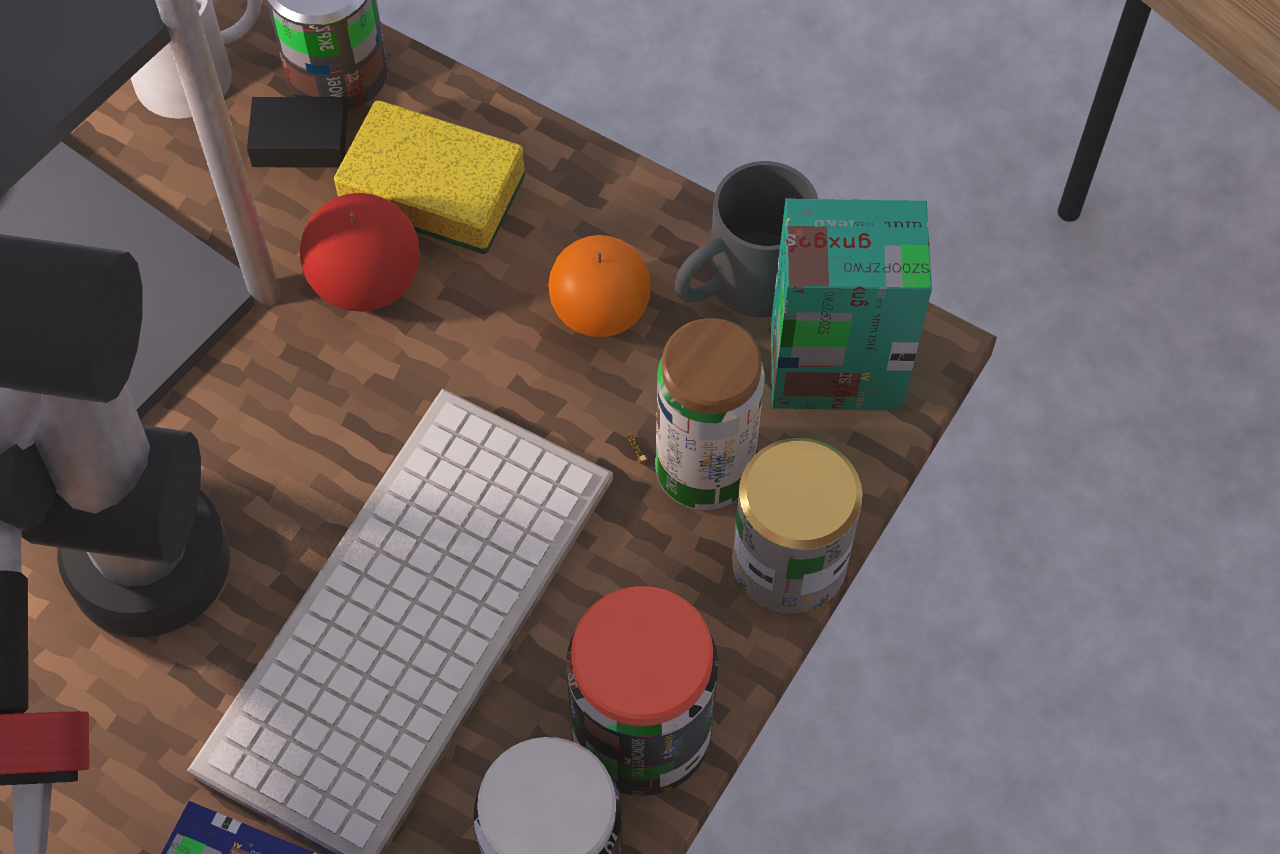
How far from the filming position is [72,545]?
4.044 feet

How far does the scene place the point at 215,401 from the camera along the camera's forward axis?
1.404 m

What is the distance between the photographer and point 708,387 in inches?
48.86

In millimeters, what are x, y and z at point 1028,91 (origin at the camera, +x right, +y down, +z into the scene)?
(493, -426, 2659)

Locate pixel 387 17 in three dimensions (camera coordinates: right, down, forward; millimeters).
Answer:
(-327, -530, 2710)

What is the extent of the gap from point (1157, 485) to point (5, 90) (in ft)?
5.230

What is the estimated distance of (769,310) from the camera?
1.428m

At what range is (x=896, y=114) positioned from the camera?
104.04 inches

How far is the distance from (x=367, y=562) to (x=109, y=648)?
0.560 feet

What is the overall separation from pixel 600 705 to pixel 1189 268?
1.578 metres

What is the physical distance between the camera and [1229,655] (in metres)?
2.312

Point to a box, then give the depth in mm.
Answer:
[849,303], 1278 mm

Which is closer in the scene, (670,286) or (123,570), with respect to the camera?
(123,570)

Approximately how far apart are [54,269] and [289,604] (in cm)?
34.8

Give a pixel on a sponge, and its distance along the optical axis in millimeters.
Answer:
[434, 174], 1445 millimeters

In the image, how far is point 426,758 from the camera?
1277mm

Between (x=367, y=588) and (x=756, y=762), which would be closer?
(x=367, y=588)

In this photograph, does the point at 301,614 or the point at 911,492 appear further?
the point at 911,492

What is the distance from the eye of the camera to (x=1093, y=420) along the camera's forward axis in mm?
2445
